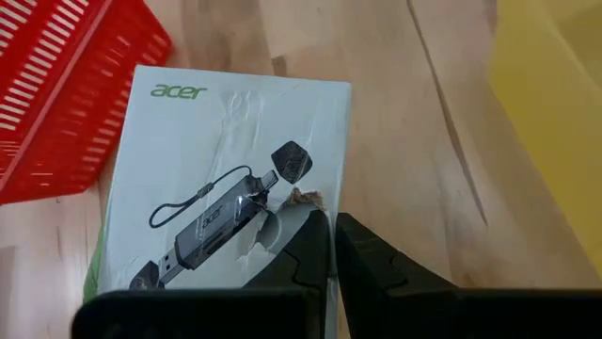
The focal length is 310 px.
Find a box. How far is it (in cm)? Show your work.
Pixel: (216, 122)
Opposite edges: (113, 178), (339, 197)
Apparent span = √((339 − 113)² + (197 − 178)²) = 227 px
Actual span ≈ 7.9 cm
Depth = focal length × actual span / apparent span = 310 × 7.9 / 227 = 10.8 cm
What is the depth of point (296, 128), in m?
0.112
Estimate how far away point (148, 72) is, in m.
0.116
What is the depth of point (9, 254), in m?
0.226
